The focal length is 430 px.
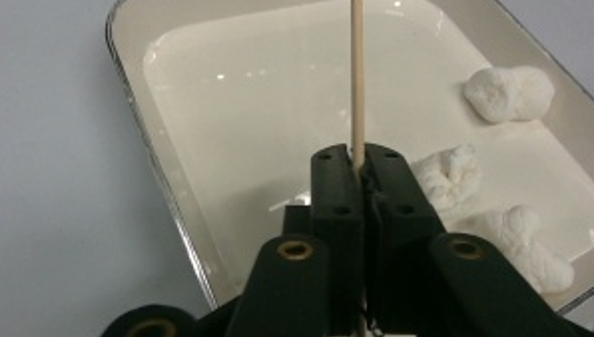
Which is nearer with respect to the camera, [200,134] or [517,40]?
[200,134]

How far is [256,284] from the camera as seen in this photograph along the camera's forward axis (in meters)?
0.063

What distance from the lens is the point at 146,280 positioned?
11.5 cm

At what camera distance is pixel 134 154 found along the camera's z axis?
135mm

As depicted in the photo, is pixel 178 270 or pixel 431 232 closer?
pixel 431 232

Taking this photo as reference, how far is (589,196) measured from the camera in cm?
15.1

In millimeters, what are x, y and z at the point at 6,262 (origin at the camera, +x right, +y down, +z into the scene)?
(-74, 24, 113)

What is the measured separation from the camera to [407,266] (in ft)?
0.245

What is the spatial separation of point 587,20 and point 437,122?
12.8 centimetres

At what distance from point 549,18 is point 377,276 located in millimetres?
201

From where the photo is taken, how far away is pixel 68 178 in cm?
12.8

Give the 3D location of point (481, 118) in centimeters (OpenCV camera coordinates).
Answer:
(7.1, -1.9, 16.4)

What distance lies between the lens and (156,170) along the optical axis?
0.112 m

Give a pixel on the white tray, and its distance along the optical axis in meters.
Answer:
[190, 18], 0.162 meters

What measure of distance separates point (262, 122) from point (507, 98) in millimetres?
90

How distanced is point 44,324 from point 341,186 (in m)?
0.081

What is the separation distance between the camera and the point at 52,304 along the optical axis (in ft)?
0.358

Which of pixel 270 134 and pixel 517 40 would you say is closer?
pixel 270 134
